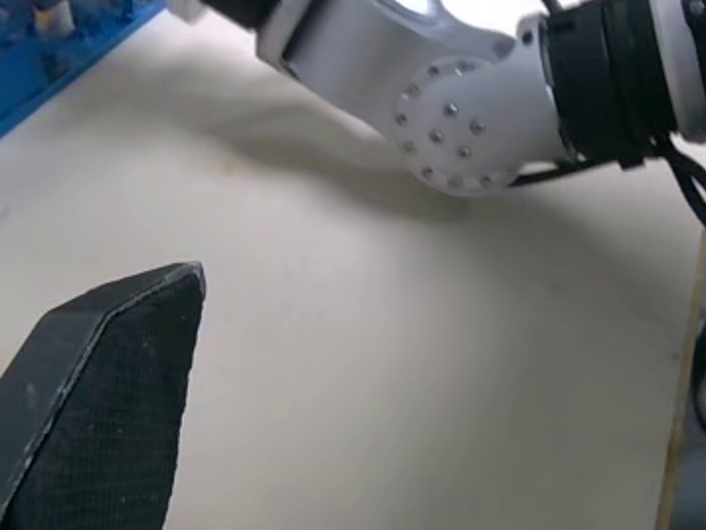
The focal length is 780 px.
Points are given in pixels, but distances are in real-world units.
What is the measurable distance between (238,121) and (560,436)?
19.0 cm

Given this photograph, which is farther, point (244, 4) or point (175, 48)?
point (175, 48)

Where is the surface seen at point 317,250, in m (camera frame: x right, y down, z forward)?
(-0.013, -0.006, 0.297)

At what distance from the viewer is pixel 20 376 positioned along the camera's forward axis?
70mm

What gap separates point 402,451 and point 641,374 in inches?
3.84

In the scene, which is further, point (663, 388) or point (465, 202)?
point (465, 202)

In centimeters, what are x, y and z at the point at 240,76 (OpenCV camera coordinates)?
(-5.3, -9.0, 36.9)

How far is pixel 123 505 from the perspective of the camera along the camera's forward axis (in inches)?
3.05

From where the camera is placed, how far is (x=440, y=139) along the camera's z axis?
293 mm

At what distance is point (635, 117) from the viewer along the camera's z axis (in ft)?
0.873

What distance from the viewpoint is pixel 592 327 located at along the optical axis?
11.45 inches

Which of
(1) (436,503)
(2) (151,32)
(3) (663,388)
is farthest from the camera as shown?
(2) (151,32)

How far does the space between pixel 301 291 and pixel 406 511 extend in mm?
88

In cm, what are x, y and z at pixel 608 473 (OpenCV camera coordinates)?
(8.2, 6.7, 24.9)

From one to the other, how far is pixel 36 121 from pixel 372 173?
0.465 feet

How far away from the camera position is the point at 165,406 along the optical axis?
0.089m

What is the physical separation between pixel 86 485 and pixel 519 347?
22.6 centimetres

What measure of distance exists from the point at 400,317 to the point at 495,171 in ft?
0.222

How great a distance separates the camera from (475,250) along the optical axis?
1.013ft

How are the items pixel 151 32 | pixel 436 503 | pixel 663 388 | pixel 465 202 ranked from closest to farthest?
pixel 436 503 → pixel 663 388 → pixel 465 202 → pixel 151 32

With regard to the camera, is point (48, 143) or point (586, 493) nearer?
point (586, 493)

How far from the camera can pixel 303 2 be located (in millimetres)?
285

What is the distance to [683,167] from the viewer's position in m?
0.289
